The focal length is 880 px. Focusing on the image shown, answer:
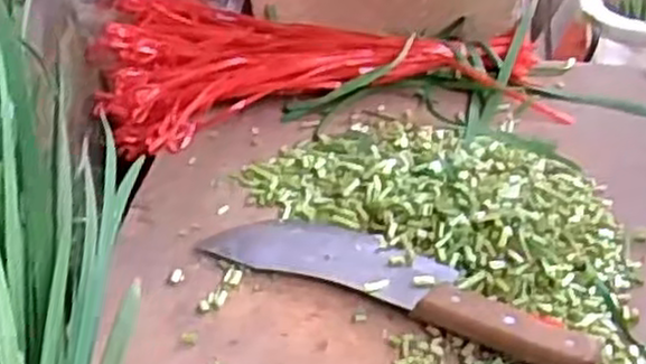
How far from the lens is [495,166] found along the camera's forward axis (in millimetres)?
691

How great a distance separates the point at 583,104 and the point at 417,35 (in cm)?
17.0

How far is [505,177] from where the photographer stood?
0.678 metres

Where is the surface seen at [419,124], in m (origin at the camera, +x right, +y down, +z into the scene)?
(0.083, -0.049, 0.753)

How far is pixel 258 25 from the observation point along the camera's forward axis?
84.5 centimetres

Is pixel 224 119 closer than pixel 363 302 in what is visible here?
No

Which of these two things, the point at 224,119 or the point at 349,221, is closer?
the point at 349,221

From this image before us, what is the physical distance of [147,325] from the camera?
0.620 meters

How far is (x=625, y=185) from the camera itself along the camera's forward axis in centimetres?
69.6

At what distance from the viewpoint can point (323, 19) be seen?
840 mm

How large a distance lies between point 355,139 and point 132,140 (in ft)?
0.661

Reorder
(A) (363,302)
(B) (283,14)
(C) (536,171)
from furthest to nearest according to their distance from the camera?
(B) (283,14) → (C) (536,171) → (A) (363,302)

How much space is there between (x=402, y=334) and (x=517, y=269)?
0.310 feet

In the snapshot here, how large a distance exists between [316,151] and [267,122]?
0.070 metres

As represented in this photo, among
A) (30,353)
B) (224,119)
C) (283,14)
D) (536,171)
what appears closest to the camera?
(30,353)

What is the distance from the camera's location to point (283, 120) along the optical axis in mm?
784

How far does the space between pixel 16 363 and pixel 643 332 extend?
0.421 m

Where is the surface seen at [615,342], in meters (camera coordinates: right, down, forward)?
(0.193, 0.106, 0.571)

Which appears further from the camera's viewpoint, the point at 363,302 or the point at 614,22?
the point at 614,22

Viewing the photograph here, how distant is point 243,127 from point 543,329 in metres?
0.339

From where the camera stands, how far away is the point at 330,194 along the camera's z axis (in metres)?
0.693

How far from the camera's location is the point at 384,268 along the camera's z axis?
62.2 cm

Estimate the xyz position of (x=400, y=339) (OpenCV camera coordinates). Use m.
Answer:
(0.052, 0.107, 0.591)
